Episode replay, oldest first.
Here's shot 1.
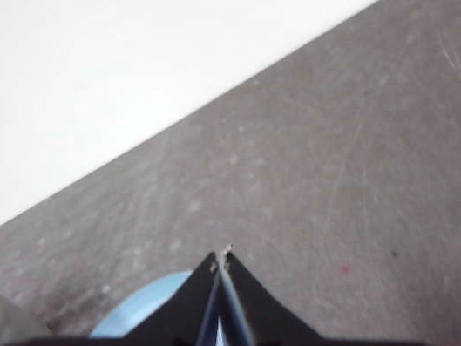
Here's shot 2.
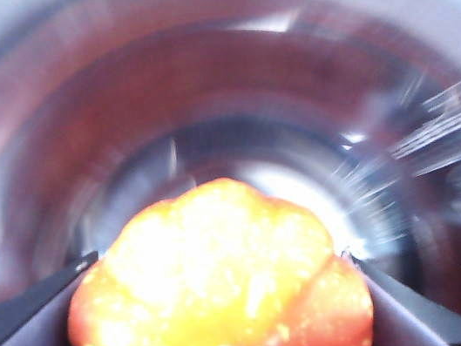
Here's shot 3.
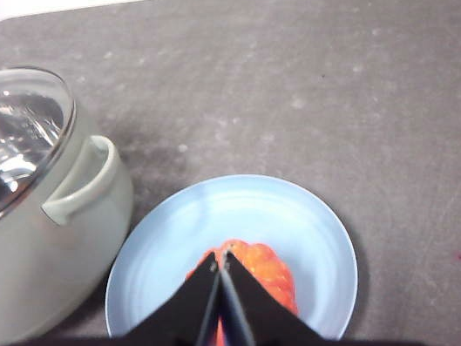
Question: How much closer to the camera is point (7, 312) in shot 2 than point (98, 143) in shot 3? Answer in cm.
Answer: 22.2 cm.

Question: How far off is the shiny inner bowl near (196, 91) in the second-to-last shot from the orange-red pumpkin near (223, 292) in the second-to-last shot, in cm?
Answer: Approx. 10.7 cm.

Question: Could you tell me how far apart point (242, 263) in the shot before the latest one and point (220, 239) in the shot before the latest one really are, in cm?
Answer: Approx. 0.7 cm.

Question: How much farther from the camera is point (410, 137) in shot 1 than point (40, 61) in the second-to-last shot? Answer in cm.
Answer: 24.7 cm.

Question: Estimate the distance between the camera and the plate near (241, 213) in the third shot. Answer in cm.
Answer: Approx. 37.1 cm.

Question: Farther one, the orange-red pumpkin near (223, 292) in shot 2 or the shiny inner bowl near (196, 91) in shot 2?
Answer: The shiny inner bowl.

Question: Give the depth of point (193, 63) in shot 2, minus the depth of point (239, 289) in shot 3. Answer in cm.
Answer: 6.1 cm.

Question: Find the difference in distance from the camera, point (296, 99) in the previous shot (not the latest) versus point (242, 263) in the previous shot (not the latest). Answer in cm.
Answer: Approx. 9.6 cm.

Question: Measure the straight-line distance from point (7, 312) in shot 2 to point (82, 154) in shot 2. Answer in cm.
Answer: Approx. 8.2 cm.

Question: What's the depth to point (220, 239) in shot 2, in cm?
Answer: Approx. 8.8 cm.

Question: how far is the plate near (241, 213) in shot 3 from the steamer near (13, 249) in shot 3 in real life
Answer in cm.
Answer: Approx. 19.2 cm.

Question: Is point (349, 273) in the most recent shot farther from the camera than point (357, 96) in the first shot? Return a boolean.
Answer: False

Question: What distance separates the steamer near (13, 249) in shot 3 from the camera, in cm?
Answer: Approx. 25.8 cm.

